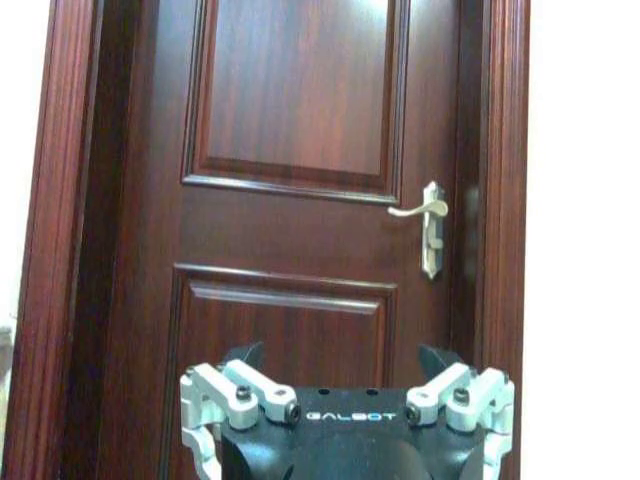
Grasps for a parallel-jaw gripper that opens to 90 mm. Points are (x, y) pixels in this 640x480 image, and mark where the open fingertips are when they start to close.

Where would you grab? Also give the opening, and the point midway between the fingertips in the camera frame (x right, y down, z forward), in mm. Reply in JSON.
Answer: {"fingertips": [[415, 200], [415, 222]], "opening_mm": 33, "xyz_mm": [181, -50, 650]}

